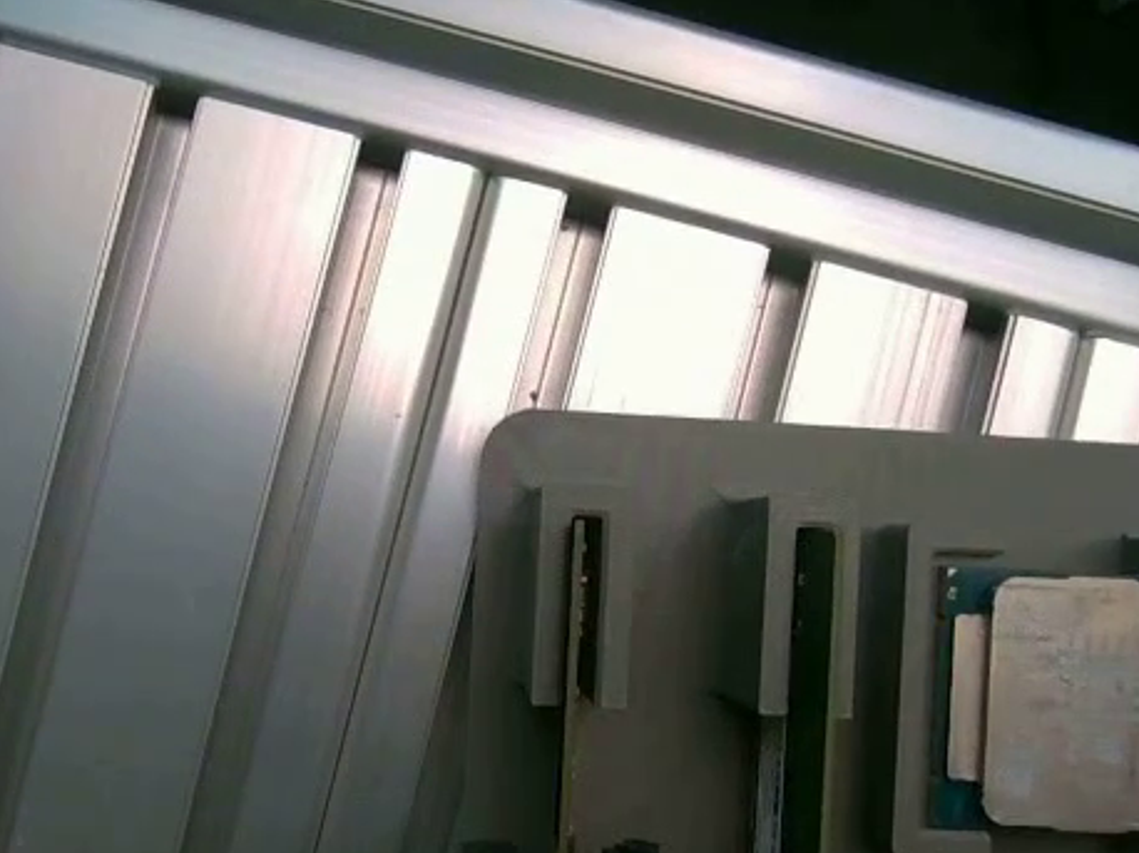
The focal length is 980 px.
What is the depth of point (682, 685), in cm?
17.7
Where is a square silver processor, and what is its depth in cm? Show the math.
Position in the image: (1092, 727)
Opposite edges: (1080, 832), (1093, 579)
Apparent span = sqrt((1093 - 1080)**2 + (832 - 579)**2) = 253 px
True span ~ 4.3 cm
Depth = focal length * true span / apparent span = 980 * 4.3 / 253 = 16.7 cm
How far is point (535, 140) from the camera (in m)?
0.18
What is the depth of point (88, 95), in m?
0.18
